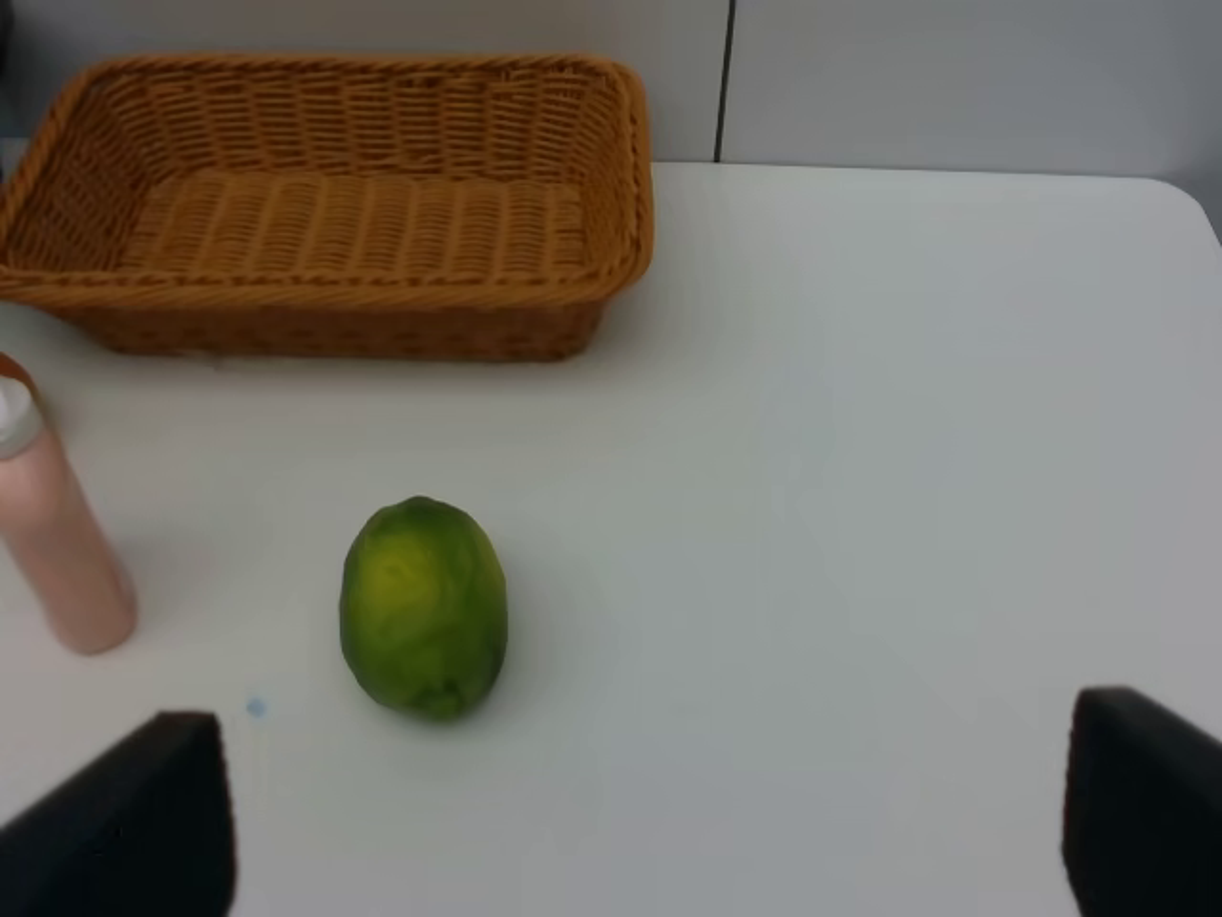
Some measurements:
1. Would the green lime go between two walls 40 mm apart?
a. No
b. Yes
a. No
